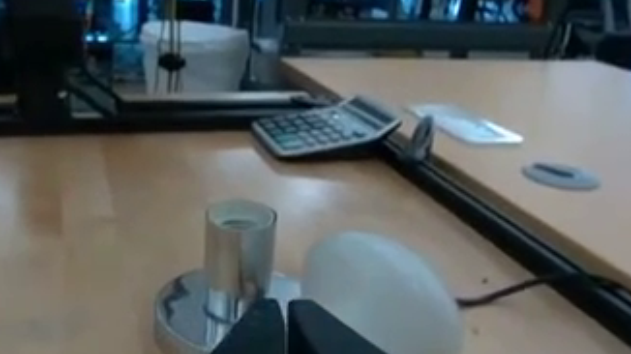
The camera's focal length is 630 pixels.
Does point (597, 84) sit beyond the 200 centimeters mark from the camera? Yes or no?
no

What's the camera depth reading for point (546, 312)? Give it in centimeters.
44.4 centimeters

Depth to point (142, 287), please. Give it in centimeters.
41.1 centimeters

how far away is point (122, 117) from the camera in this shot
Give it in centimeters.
70.1 centimeters

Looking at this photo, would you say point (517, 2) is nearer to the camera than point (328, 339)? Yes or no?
no

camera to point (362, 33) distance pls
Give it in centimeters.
237.9 centimeters

